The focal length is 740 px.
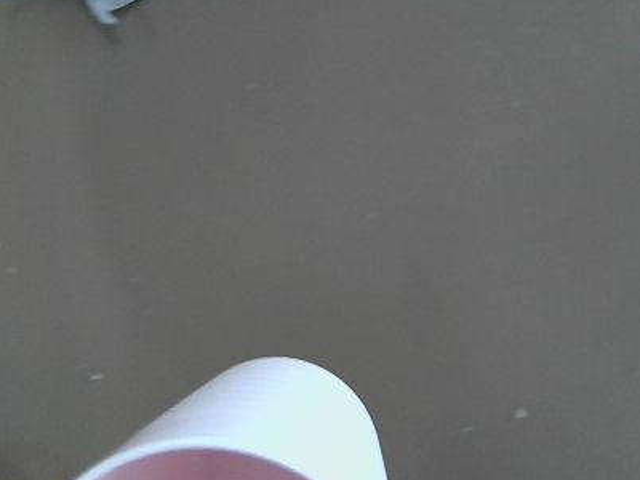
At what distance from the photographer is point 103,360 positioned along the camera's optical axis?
28.2 cm

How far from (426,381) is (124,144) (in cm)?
13.8

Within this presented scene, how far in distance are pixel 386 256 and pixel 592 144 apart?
0.258 ft

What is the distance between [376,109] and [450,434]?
11.5 centimetres

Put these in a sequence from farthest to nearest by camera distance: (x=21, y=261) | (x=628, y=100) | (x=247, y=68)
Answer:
(x=21, y=261), (x=247, y=68), (x=628, y=100)

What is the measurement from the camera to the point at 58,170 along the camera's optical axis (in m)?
0.28

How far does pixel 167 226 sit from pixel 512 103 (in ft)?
0.43

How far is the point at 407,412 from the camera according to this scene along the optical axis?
0.861 ft

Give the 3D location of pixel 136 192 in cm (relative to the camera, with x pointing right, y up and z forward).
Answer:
(-6.7, 1.7, 27.3)

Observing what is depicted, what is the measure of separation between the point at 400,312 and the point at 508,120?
7.6 cm

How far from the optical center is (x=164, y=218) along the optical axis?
10.72 inches

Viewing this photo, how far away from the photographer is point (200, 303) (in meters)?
0.27

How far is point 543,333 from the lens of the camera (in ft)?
0.82

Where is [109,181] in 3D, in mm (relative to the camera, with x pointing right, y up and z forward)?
(-78, 22, 275)

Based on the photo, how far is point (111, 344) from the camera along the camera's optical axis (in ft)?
0.92

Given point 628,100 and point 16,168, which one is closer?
point 628,100

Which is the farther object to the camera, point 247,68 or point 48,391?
point 48,391

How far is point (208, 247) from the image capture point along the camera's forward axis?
27.0 cm

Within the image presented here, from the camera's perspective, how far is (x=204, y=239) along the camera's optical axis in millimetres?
270

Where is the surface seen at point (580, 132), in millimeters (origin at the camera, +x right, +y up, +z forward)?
(87, 36, 243)

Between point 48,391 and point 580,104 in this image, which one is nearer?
point 580,104

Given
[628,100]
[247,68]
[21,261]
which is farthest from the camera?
[21,261]

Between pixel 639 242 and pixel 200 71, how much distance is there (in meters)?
0.16
